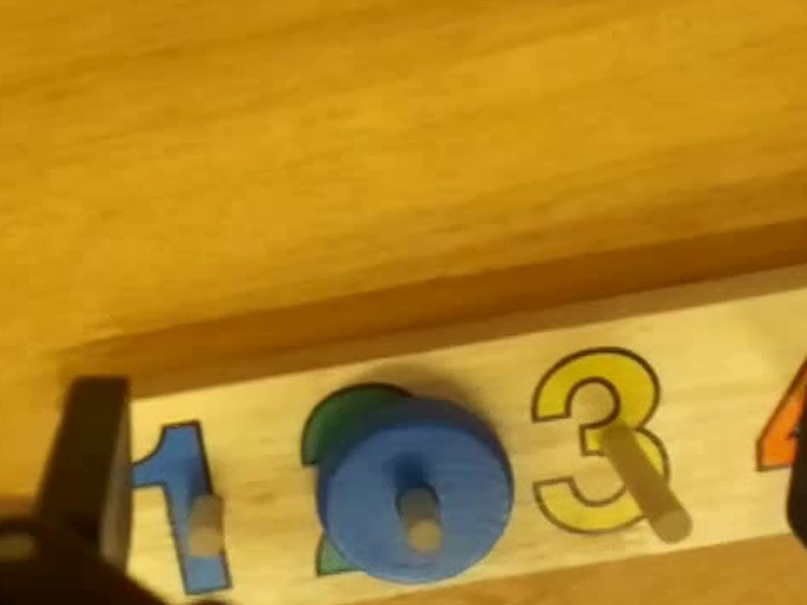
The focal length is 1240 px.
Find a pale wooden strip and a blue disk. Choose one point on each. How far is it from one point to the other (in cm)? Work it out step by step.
Pale wooden strip: pixel (712, 344), depth ≈ 23.9 cm
Blue disk: pixel (372, 495), depth ≈ 23.9 cm
Offset in the image plane ≈ 7.2 cm
Depth offset = 23.9 - 23.9 = 0.0 cm
Distance = √(offset in the image plane² + depth offset²) = √(7.2² + 0.0²) = 7.2 cm
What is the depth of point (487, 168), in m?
0.236
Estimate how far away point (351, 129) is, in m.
0.233
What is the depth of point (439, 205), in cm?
23.9
